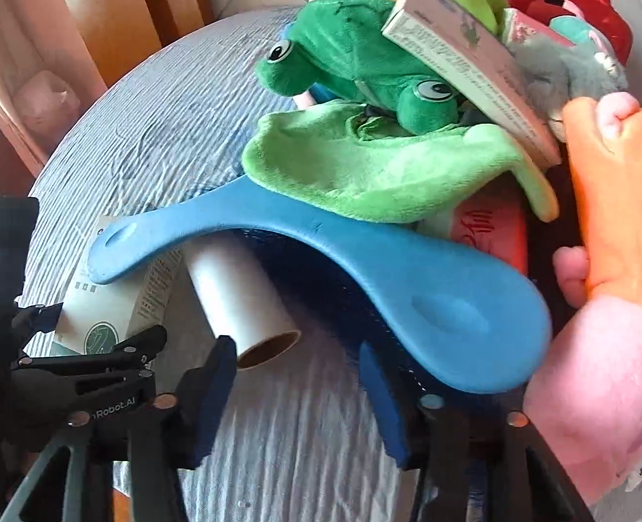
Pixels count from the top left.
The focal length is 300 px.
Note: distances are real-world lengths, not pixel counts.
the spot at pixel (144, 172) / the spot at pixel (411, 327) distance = 295 mm
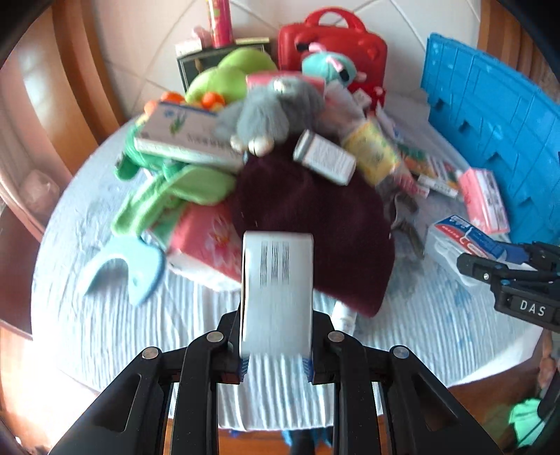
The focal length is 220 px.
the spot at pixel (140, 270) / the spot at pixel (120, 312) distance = 131 mm
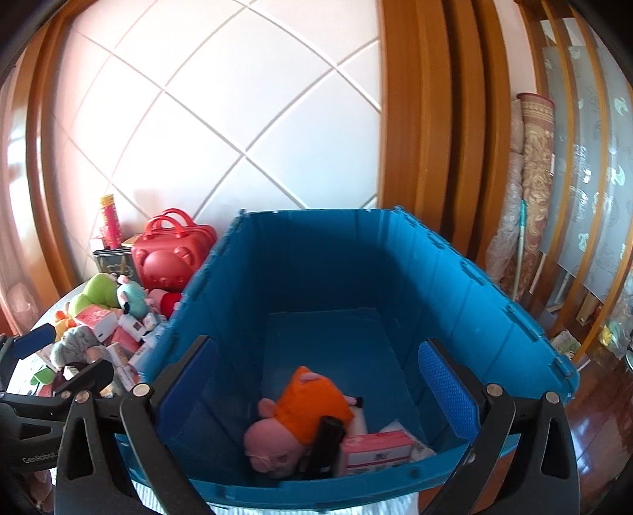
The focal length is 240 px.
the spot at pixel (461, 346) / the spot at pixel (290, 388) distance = 258 mm
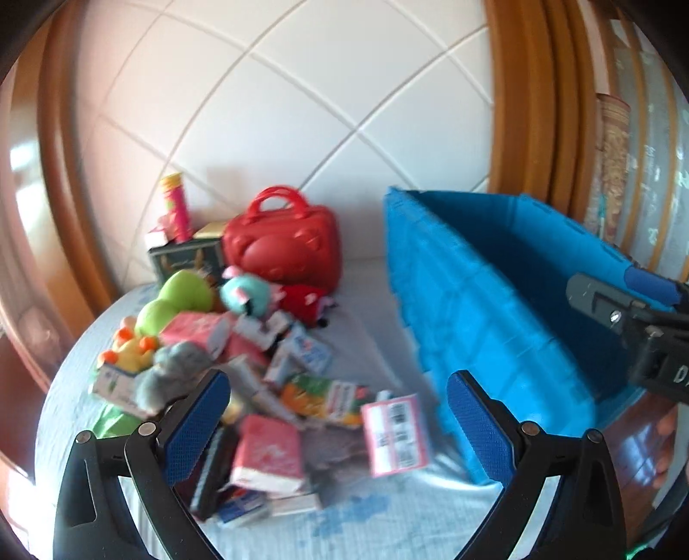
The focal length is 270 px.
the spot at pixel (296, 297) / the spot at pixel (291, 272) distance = 85 mm
